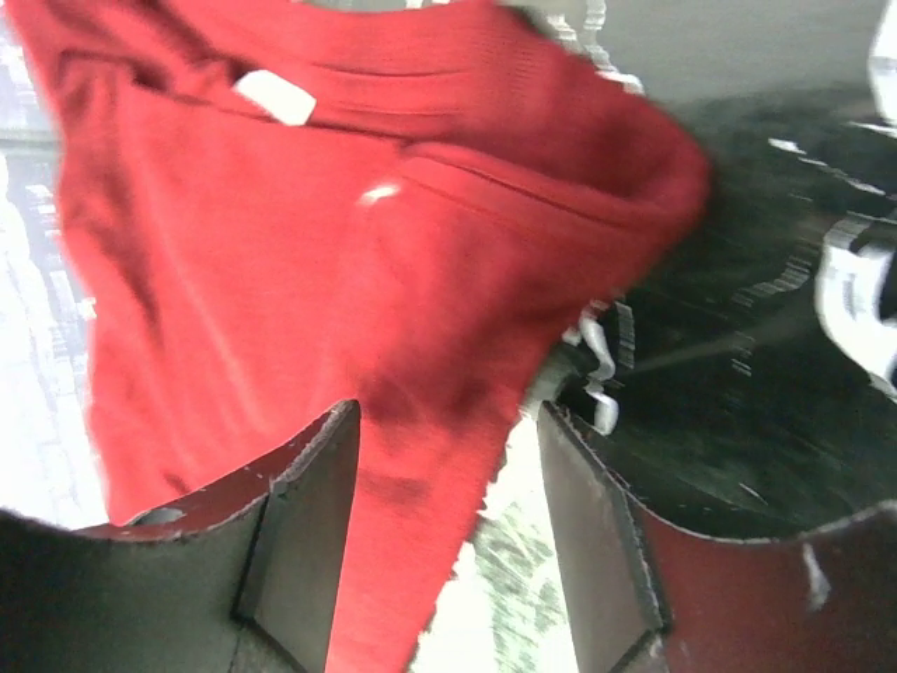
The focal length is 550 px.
How far is the fingertip position from the cloth @ (394, 253) (centimeters)? Digits only. 4.7
